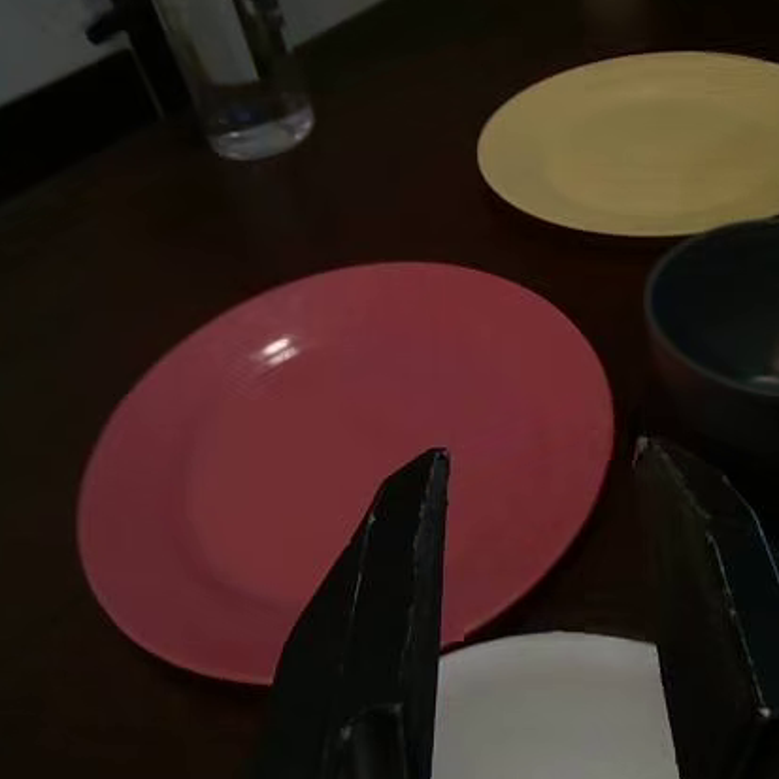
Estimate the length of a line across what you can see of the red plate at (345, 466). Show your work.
Real span: about 19.4 cm
Opposite edges: (80, 524), (611, 409)
Apparent span = sqrt((611 - 80)^2 + (524 - 409)^2) = 543 px
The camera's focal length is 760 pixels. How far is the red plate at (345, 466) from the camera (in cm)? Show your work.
Distance = focal length * real span / apparent span = 760 * 19.4 / 543 = 27.2 cm
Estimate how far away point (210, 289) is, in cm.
39.4
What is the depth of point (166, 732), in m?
0.221
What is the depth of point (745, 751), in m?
0.066
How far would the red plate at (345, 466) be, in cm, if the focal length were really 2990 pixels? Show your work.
Distance = focal length * real span / apparent span = 2990 * 19.4 / 543 = 106.8 cm
